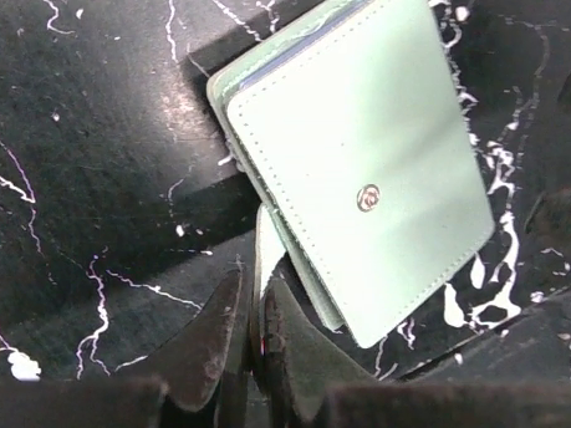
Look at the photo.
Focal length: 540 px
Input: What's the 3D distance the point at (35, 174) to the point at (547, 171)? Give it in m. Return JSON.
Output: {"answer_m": 0.197}
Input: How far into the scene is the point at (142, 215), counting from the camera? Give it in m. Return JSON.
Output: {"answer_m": 0.172}
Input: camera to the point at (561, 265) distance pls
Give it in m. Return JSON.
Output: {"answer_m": 0.256}
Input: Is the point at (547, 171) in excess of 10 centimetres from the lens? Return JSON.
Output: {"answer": true}
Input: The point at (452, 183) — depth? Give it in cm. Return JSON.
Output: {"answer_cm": 19.0}
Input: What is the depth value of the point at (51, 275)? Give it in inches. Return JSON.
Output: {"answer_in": 6.6}
